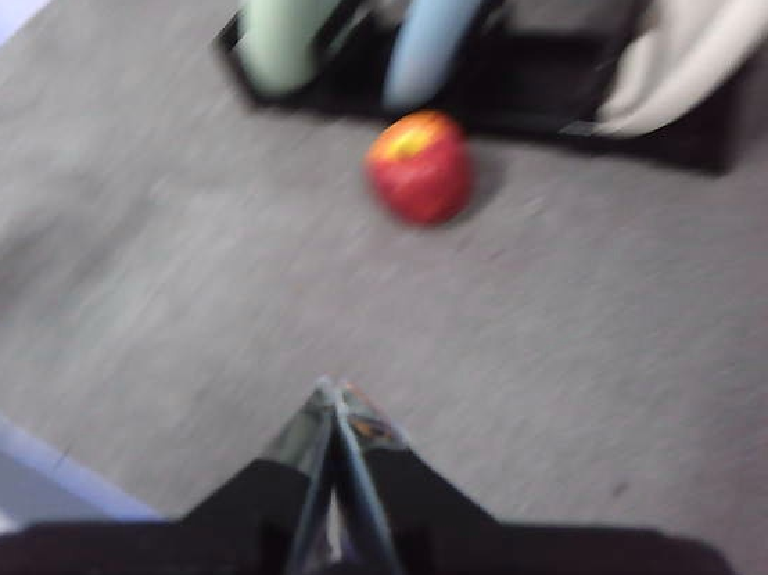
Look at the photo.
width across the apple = 7.4 cm
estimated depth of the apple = 40.5 cm
